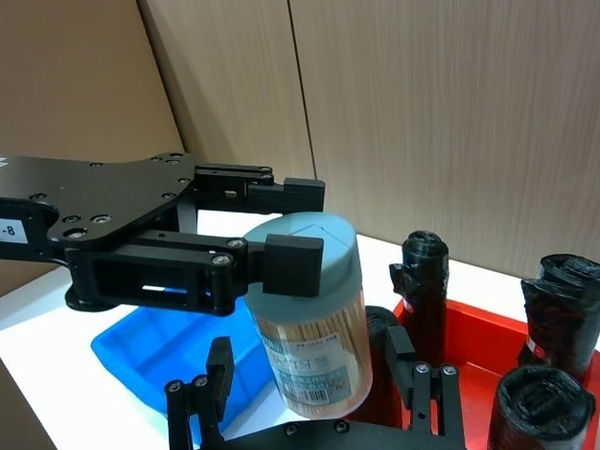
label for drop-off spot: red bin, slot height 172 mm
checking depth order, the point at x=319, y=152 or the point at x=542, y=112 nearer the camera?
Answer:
The point at x=542, y=112
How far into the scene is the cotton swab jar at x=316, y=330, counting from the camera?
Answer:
0.138m
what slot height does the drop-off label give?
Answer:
the label gives a slot height of 172 mm.
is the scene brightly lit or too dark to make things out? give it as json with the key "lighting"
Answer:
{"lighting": "brightly lit"}
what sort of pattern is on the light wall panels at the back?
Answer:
fine vertical wood grain
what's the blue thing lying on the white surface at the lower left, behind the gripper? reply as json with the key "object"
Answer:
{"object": "shallow blue plastic tray"}
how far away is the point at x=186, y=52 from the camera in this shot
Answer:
0.730m
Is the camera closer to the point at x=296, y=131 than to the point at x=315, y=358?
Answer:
No
